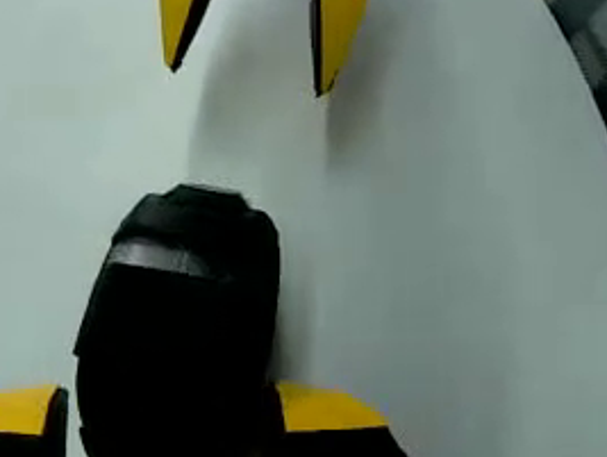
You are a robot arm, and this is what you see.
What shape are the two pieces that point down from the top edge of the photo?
They are narrow and taper to a point.

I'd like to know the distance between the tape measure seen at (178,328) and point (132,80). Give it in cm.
Looks like 19.1 cm.

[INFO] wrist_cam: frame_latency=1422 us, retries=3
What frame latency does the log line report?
The log line reports a frame latency of 1422 us.

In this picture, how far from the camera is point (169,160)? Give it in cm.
22.3 cm.

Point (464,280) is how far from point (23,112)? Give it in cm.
Around 24.5 cm, point to point.

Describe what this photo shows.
A dark, rounded object sits on a plain pale surface, towards the lower left. Yellow and black gripper parts come in from the top and bottom edges, and soft shadows fall across the surface.

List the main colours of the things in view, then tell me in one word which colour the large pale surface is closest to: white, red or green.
White

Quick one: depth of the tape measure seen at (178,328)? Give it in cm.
That's 9.9 cm.

